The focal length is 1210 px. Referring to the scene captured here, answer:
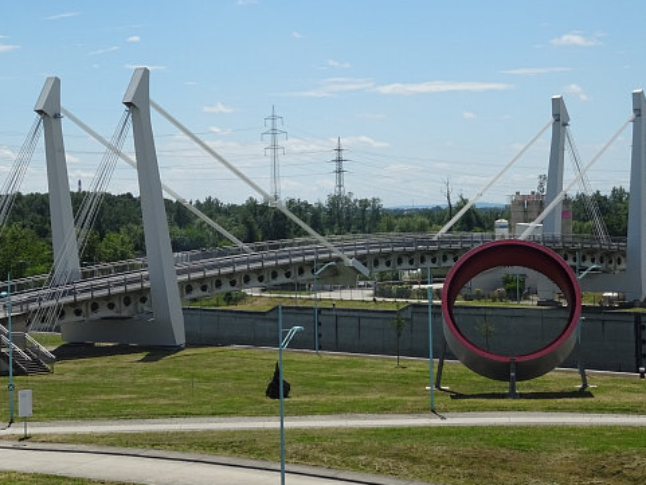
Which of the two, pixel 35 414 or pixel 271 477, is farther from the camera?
pixel 35 414

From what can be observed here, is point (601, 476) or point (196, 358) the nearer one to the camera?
point (601, 476)

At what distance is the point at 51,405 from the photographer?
176ft

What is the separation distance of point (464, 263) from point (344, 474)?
74.2ft

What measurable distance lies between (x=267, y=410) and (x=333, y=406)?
2.89m

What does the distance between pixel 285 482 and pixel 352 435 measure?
21.1 feet

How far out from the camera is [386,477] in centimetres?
3783

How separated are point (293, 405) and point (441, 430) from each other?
10056 mm

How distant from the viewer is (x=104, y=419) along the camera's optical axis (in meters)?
49.7

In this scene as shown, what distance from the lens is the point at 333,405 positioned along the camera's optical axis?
51972 millimetres

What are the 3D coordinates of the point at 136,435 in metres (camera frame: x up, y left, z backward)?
(-7.17, 6.92, -44.76)

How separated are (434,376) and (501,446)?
953 inches

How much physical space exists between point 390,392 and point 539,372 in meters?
7.21

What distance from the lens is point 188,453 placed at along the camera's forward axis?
4141 cm

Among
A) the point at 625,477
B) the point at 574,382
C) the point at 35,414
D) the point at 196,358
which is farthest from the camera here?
the point at 196,358

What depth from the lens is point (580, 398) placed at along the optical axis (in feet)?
182

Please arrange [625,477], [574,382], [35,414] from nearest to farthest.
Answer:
1. [625,477]
2. [35,414]
3. [574,382]

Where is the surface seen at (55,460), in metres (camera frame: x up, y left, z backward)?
(-7.38, 9.07, -41.00)

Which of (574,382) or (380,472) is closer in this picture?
(380,472)

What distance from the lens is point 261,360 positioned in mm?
73355

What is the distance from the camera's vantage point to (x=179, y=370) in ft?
227

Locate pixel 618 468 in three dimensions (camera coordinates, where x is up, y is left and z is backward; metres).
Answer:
(-7.06, -9.24, -37.91)

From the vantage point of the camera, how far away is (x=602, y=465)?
38.2 m
